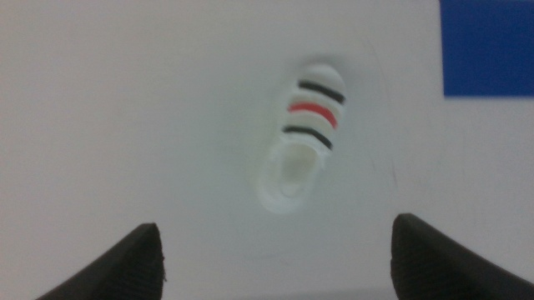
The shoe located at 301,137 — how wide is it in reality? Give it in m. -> 0.048m
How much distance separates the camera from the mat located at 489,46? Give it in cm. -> 34.0cm
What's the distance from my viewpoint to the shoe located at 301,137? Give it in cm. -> 30.6cm
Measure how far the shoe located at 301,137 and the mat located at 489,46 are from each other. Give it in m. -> 0.193m
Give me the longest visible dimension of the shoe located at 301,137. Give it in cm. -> 13.3cm
